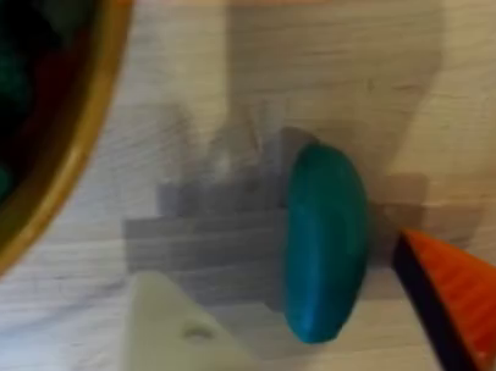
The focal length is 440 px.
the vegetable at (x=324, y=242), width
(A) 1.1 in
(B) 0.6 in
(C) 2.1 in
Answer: A
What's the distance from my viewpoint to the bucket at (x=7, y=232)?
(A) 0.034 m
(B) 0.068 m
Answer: B
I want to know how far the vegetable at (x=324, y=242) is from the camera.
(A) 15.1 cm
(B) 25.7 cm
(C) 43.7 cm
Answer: A
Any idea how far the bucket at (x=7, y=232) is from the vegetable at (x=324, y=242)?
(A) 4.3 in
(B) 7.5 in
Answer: A
